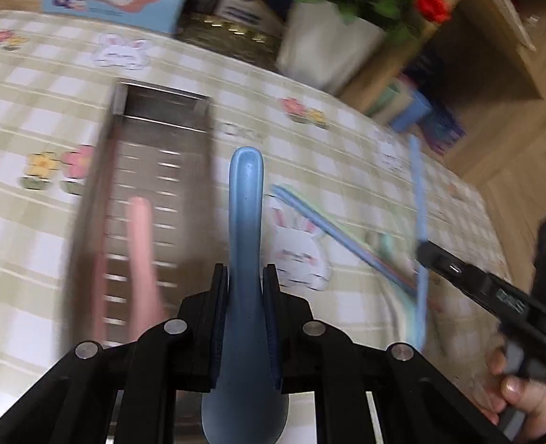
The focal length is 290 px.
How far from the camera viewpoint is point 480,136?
0.625 meters

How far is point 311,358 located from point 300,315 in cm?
1.9

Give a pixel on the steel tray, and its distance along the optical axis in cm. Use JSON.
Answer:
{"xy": [160, 185], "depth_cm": 23.7}

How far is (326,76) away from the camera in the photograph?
44.8 centimetres

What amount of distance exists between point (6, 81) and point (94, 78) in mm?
112

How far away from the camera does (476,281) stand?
0.537 feet

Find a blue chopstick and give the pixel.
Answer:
[419, 223]

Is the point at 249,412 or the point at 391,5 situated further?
the point at 391,5

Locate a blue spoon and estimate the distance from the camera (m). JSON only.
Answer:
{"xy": [244, 294], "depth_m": 0.117}

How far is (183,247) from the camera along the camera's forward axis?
0.723 ft

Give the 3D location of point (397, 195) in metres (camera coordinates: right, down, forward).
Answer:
(0.197, -0.038, 0.430)

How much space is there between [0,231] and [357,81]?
562 millimetres

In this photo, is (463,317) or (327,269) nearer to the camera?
(327,269)

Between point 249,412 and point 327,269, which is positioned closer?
point 249,412

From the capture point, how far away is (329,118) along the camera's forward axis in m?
0.436

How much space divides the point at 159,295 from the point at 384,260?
256 mm

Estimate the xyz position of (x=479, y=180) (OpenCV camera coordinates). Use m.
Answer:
(0.608, -0.103, 0.690)

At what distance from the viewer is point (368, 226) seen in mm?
349

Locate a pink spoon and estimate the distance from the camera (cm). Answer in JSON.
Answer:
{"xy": [144, 261], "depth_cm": 19.1}

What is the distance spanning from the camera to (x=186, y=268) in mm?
213

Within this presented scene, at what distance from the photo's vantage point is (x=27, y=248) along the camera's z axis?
0.153m
